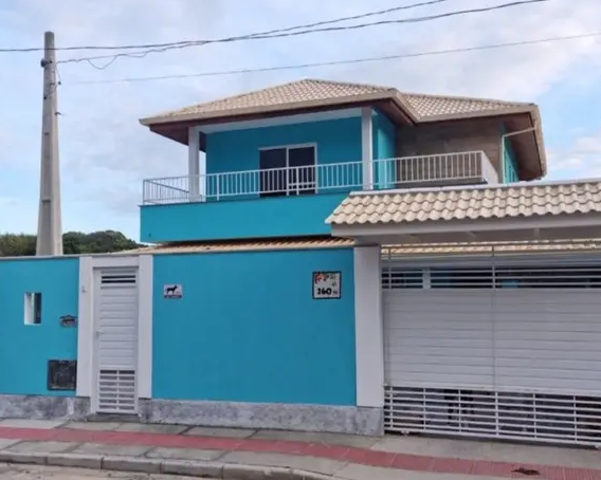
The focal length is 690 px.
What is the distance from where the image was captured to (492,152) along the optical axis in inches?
711

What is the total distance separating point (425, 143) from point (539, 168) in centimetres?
751

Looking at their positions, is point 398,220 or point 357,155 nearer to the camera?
point 398,220

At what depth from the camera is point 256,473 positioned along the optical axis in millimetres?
7919

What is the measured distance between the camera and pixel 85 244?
47.0 m

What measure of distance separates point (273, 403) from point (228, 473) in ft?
6.51

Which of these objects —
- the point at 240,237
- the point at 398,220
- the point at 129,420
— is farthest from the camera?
the point at 240,237

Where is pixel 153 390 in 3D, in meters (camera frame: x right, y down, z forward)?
(-2.23, 2.29, 10.57)

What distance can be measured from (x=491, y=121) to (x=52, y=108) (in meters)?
11.0

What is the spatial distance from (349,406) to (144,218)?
9595 mm

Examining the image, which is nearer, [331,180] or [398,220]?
[398,220]

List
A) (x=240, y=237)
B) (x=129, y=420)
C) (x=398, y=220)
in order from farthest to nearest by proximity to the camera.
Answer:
(x=240, y=237) → (x=129, y=420) → (x=398, y=220)

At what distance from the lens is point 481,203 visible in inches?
344

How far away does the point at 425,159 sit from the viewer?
1786 cm

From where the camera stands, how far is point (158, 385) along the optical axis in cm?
1057

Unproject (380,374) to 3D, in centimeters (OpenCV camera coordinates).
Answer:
(109, 184, 948)

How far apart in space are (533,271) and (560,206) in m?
1.23

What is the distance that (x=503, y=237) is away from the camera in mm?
9308

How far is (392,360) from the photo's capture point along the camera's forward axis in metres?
9.63

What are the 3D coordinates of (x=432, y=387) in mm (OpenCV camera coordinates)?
(1777, 1988, 9383)

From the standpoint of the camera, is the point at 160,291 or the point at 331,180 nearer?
the point at 160,291

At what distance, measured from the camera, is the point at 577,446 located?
343 inches

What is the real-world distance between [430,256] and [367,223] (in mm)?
1292
